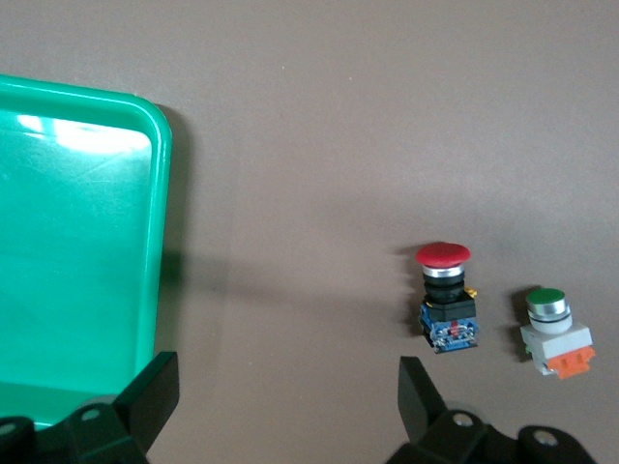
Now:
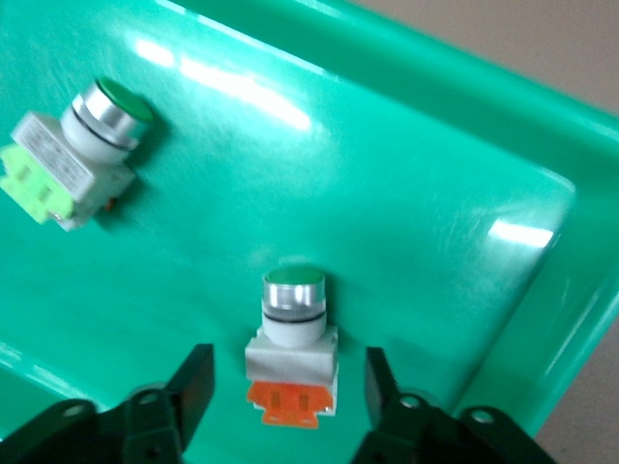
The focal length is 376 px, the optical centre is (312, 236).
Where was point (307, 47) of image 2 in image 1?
out of view
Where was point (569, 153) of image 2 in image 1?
[115, 116]
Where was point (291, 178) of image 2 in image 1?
out of view
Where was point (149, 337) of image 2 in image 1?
out of view
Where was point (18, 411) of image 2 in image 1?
out of view
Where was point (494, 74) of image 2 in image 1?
[41, 87]
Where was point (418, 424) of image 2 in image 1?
on the gripper
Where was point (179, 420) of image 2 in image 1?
on the gripper
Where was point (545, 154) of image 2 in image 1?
[111, 120]
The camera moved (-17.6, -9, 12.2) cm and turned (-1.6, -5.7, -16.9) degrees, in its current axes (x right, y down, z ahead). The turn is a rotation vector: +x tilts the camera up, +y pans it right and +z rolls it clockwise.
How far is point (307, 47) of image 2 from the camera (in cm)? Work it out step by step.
Same point in image 1: out of view, so can't triangulate
Depth by eye: about 15.1 cm
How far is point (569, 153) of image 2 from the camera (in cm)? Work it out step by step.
Same point in image 1: (115, 116)
Lens distortion: small
Corrected for the turn = (115, 116) rotated by (1.6, 5.7, 16.9) degrees = (201, 64)
Parallax in x = 201 - 569 = -368 px
Pixels from centre = 201 - 312 = -111 px
Depth = (focal length * move right - pixels from centre * move ahead) / parallax = (376 * (-17.6) - (-111) * 12.2) / (-368) = (-6617.6 - (-1354.2)) / (-368) = -5263.4 / (-368) = 14.3 cm
